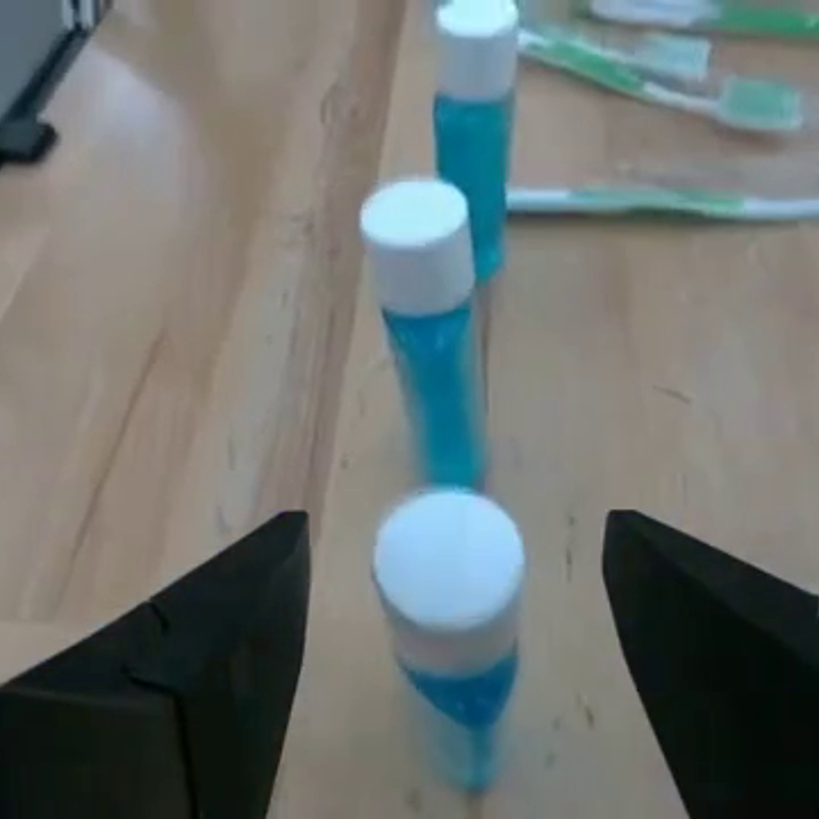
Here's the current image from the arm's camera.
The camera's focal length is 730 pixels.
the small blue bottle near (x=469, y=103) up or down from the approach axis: Up
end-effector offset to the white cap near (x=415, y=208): Left 0 cm, then up 4 cm, then forward 6 cm
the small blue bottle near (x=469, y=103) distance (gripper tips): 14 cm
